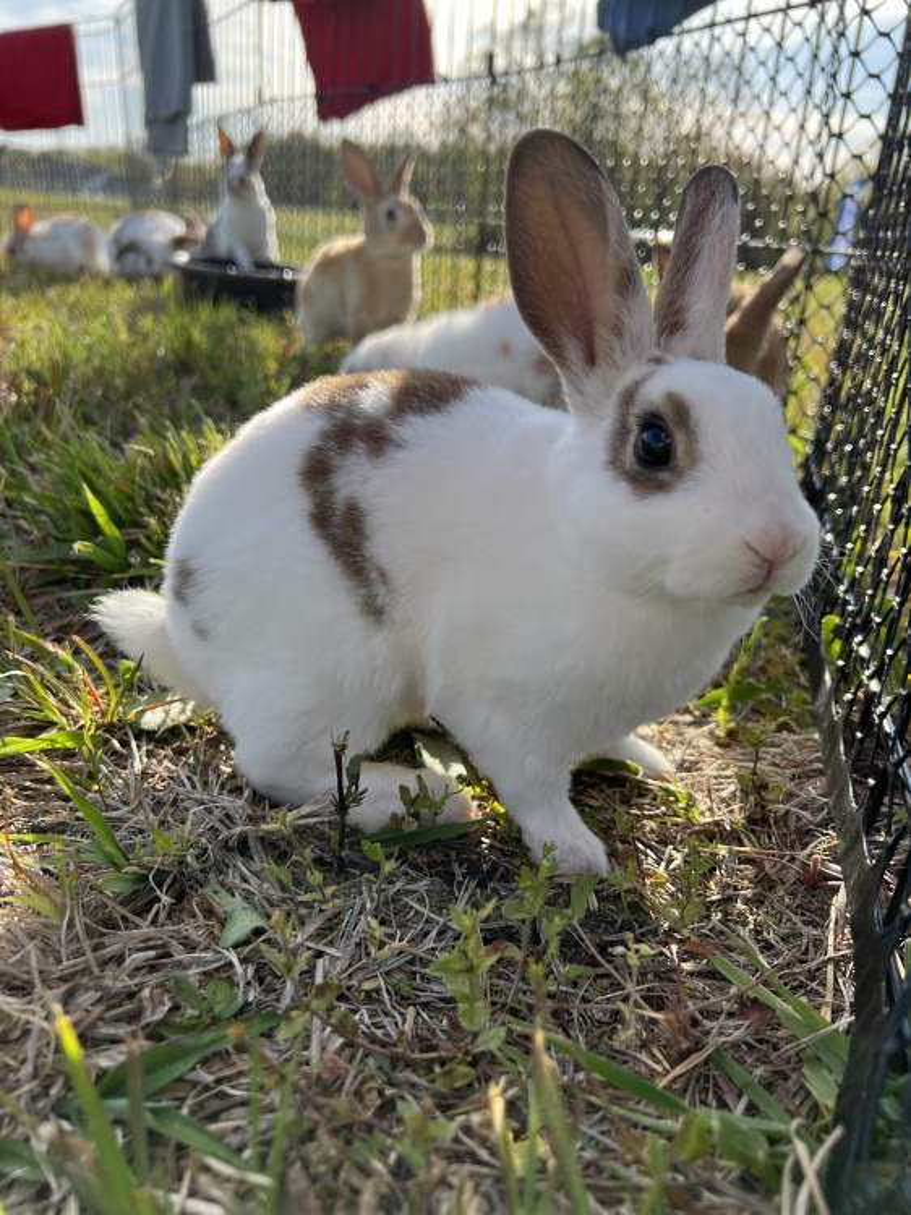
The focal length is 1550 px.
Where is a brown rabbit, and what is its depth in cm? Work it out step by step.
Position in the image: (367, 258)
Opposite edges: (339, 336), (407, 156)
Size in the image = √((407 − 339)² + (336 − 156)²) = 192 px
Real size ≈ 20.1 cm
Depth = focal length × real size / size in the image = 1550 × 20.1 / 192 = 162.3 cm
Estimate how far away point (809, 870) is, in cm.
72.7
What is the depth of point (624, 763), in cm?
79.0
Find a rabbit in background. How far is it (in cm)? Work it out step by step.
Position in the image: (534, 373)
Opposite edges: (342, 360), (780, 321)
Size in the image = √((780 − 342)² + (360 − 321)²) = 440 px
Real size ≈ 34.3 cm
Depth = focal length × real size / size in the image = 1550 × 34.3 / 440 = 120.8 cm
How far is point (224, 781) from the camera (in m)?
0.764
